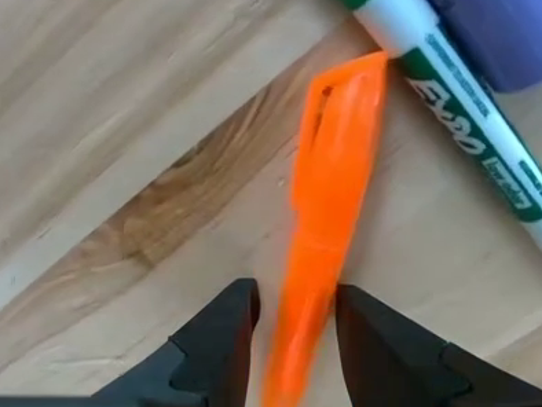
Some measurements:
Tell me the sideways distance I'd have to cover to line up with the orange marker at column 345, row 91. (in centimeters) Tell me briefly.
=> Best guess: 0.4 cm to the right.
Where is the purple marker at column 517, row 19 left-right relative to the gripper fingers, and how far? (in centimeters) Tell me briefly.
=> About 2.6 cm to the right.
